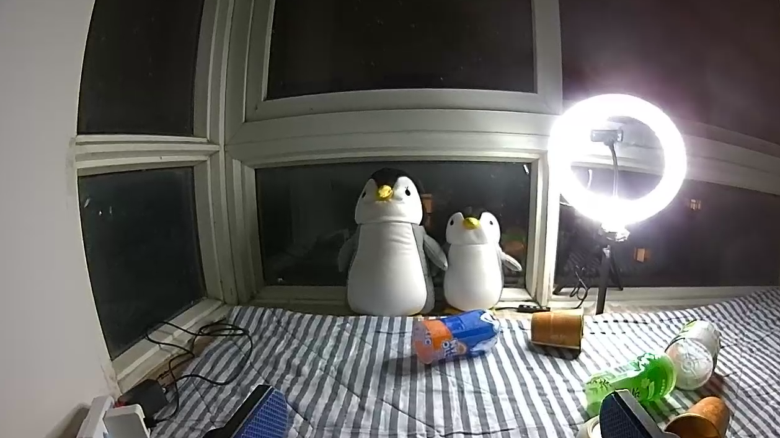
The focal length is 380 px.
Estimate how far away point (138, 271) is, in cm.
55.1
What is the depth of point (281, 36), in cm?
69.5
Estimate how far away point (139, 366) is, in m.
0.49
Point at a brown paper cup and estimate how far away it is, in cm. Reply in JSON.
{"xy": [560, 330], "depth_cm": 59.7}
